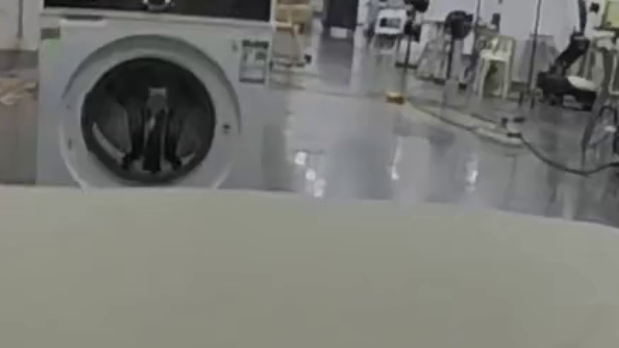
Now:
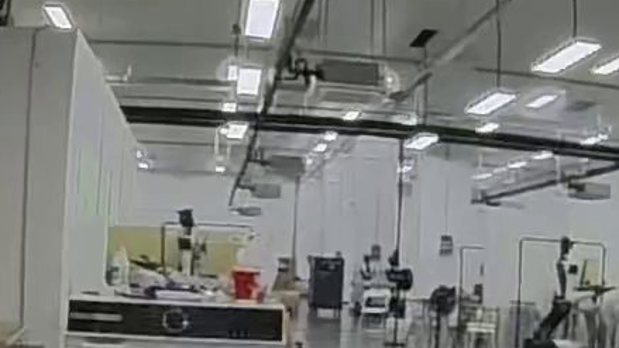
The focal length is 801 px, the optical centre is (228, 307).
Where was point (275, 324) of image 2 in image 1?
[263, 7]
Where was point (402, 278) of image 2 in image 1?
[419, 0]
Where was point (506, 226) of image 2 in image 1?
out of view
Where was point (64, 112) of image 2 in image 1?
out of view
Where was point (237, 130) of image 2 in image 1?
out of view
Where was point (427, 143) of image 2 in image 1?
out of view
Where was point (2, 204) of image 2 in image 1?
out of view
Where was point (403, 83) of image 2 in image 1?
out of view
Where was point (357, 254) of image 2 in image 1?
out of view
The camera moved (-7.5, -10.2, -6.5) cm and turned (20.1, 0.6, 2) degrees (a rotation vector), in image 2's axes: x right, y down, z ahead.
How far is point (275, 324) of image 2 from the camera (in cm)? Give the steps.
In image 1: (263, 7)
Lens distortion: too large to triangulate
Depth by eye: about 215.1 cm
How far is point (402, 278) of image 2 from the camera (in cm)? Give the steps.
In image 1: (419, 0)
Lens distortion: too large to triangulate
Depth by eye: about 771.3 cm
